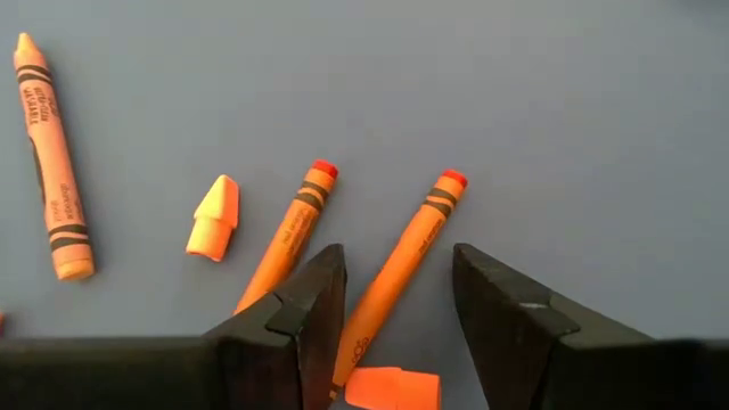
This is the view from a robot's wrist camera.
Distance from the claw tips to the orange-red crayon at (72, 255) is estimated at 9 centimeters.
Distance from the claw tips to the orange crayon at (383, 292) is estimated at 1 centimeter.
